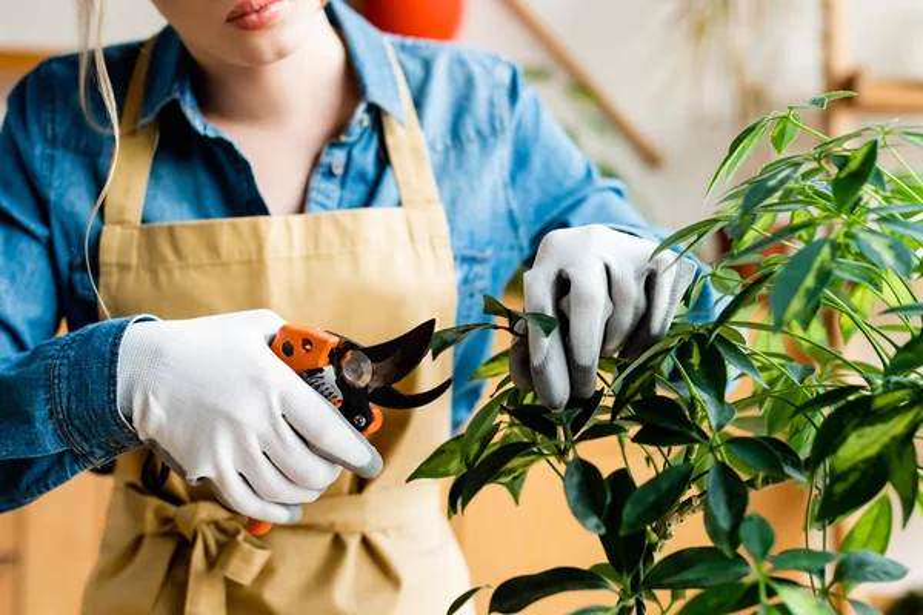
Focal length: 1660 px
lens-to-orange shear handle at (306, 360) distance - 99.7 cm
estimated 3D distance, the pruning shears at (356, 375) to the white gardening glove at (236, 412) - 7.5 cm
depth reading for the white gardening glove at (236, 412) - 99.1 cm
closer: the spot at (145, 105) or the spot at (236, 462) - the spot at (236, 462)
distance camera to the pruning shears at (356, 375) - 99.4 cm
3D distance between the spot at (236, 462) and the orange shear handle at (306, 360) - 7.8 cm
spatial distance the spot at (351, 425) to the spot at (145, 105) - 31.5 cm
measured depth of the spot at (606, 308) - 98.7 cm
